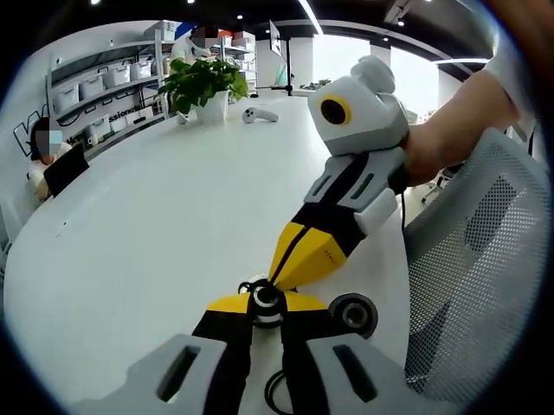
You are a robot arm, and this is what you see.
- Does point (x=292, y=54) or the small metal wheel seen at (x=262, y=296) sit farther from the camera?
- Point (x=292, y=54)
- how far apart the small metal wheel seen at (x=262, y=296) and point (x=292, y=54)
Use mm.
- 5518 mm
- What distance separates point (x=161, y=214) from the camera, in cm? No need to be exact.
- 23 cm
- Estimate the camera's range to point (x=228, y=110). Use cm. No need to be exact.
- 90 cm
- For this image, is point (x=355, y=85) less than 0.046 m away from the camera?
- Nope
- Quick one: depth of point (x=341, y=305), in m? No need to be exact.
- 0.12 m
